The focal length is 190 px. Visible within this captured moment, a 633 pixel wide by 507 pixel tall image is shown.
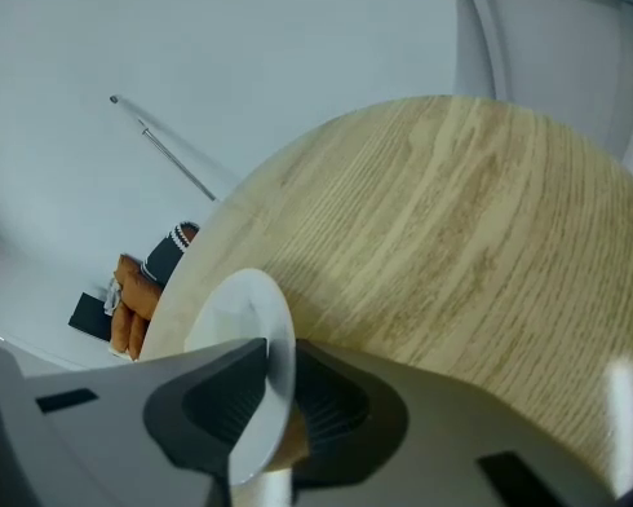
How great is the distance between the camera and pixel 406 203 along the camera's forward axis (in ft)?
0.38

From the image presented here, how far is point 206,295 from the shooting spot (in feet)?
0.66

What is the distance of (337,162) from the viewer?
0.18 m

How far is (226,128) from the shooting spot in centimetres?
48.8

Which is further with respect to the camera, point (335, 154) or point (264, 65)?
point (264, 65)

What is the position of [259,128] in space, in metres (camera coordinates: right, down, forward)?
(-0.163, -0.379, 0.509)

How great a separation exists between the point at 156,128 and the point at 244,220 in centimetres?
57.3

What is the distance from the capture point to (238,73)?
368mm

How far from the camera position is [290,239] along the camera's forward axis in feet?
0.54

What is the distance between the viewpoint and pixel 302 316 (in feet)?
0.39

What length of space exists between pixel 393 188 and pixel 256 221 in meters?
0.15

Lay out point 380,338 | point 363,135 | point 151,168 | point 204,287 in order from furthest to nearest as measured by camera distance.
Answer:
point 151,168 > point 204,287 > point 363,135 > point 380,338

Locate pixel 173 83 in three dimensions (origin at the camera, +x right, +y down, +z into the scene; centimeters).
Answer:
(-37.4, -47.5, 33.9)

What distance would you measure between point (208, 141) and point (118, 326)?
1555 mm

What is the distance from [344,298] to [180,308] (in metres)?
0.24

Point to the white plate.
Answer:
(235, 320)

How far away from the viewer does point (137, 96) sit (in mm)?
327

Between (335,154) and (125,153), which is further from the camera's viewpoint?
(125,153)
